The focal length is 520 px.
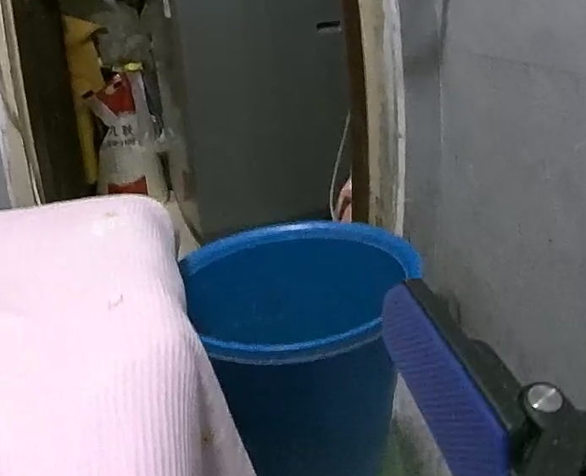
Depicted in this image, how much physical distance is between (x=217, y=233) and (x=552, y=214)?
90.2cm

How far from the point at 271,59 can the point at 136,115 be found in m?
0.679

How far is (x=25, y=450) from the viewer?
8.39 inches

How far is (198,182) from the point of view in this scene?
4.340ft

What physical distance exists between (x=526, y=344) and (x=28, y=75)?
1066mm

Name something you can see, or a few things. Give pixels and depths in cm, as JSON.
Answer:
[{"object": "blue bucket", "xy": [298, 364], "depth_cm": 42.1}]

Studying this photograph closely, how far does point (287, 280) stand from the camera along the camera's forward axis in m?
0.659

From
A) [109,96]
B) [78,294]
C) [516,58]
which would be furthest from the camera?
[109,96]

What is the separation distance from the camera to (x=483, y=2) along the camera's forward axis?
31.22 inches

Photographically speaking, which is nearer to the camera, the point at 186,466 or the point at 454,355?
the point at 454,355

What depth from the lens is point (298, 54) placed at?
127.2 cm

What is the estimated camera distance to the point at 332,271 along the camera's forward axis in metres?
0.639

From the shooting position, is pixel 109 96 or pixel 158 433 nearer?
pixel 158 433

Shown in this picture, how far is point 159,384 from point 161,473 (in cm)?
5.4

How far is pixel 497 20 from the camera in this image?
775 mm

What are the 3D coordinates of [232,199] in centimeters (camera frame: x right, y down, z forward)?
(-16.0, -10.1, 137.3)

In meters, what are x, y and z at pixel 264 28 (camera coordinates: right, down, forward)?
(-0.058, -0.513, 1.215)

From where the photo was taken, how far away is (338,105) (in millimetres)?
1359
